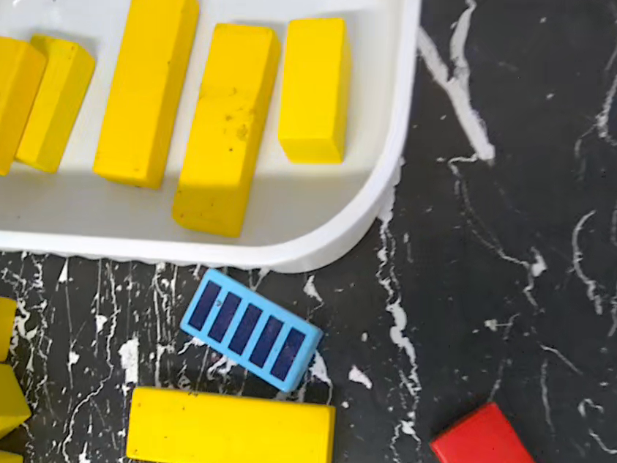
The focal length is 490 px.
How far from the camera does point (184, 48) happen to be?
258 millimetres

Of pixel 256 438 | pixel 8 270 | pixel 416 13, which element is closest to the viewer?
pixel 416 13

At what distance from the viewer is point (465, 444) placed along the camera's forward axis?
0.179m

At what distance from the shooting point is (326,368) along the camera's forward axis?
0.700 ft

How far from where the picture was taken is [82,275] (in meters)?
0.251

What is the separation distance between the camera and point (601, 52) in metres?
0.225

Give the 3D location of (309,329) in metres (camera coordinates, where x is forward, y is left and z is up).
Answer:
(0.206, 0.000, -0.039)

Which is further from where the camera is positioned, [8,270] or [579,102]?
[8,270]

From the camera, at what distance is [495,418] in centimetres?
18.0

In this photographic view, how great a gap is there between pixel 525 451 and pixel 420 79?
158 millimetres

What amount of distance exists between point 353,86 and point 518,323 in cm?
12.6

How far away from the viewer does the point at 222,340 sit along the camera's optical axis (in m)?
0.212

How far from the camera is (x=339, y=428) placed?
0.673 ft

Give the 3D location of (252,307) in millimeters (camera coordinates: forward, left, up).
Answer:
(214, 25, -32)

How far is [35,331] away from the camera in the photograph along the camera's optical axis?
0.249 m

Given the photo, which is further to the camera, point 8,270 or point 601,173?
point 8,270

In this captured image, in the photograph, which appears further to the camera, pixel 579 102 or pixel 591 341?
pixel 579 102

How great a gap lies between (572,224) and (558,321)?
0.039m

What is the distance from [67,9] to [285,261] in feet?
0.693

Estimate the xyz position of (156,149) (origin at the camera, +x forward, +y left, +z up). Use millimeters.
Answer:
(243, 72, 34)

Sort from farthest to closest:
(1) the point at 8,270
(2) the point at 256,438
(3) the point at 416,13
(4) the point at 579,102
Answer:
(1) the point at 8,270 > (4) the point at 579,102 > (2) the point at 256,438 > (3) the point at 416,13

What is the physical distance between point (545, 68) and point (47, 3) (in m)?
0.257
